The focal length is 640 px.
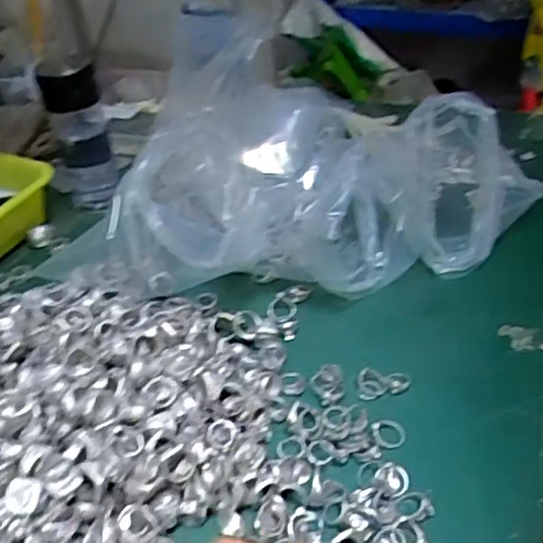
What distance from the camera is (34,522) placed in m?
0.411

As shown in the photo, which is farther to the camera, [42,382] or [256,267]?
[256,267]

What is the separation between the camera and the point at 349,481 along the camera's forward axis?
48.1 cm

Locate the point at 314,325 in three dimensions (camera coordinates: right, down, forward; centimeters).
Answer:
(4.1, 5.2, 61.5)

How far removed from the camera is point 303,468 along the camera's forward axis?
19.10 inches

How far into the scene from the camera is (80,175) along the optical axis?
0.834m

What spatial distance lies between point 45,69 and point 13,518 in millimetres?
512

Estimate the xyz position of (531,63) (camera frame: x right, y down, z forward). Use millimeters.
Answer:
(641, -513, 1582)

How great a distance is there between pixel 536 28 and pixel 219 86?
3.495 ft

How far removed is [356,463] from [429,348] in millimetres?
145

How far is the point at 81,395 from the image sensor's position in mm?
493

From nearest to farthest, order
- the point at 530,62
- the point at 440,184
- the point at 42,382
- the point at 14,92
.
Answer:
the point at 42,382 < the point at 440,184 < the point at 14,92 < the point at 530,62

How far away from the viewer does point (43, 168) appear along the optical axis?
77.4cm

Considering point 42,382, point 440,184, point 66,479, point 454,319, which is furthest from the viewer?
point 440,184

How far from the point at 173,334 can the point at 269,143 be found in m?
0.367

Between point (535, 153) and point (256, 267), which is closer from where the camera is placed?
point (256, 267)

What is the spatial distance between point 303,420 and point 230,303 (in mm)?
173

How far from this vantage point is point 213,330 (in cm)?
62.0

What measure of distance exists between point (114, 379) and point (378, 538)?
231 millimetres

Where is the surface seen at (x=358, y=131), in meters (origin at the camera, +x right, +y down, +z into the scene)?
(0.122, -0.197, 0.903)

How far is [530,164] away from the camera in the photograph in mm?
811

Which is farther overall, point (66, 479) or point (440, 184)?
point (440, 184)

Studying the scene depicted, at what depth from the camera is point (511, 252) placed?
66.3 centimetres
